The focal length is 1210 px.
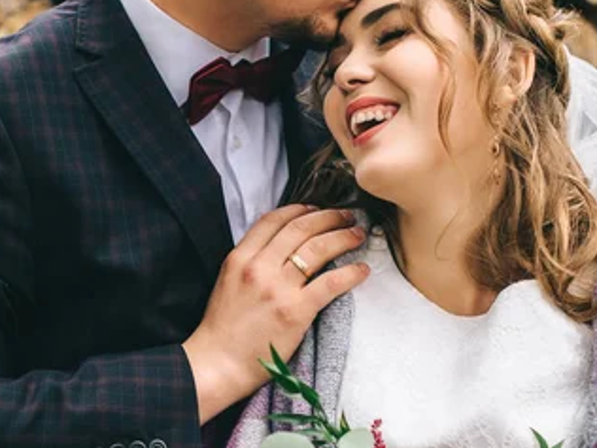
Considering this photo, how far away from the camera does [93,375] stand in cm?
159

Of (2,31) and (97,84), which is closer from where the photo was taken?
(97,84)

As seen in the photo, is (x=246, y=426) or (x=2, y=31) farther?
(x=2, y=31)

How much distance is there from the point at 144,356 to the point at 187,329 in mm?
121

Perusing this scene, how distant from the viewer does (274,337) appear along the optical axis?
167 centimetres

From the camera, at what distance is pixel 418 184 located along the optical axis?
1694mm

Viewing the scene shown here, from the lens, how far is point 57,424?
1543 millimetres

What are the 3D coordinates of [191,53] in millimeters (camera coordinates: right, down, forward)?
(-159, -252, 1802)

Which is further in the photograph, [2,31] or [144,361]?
[2,31]

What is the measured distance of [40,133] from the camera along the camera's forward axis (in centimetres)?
164

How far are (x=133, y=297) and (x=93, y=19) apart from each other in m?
0.42

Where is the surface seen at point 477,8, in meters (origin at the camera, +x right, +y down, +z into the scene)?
(0.25, -0.30, 1.74)

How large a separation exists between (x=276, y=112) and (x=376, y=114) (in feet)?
0.95

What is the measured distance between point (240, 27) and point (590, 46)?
55.5 inches

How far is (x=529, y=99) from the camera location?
71.9 inches

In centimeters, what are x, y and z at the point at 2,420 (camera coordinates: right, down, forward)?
(-38, 25, 153)

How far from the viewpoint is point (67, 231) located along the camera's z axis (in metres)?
1.64

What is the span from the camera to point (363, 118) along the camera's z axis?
169 centimetres

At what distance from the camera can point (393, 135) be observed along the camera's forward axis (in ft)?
5.48

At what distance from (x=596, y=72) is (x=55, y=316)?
38.0 inches

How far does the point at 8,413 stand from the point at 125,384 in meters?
0.16
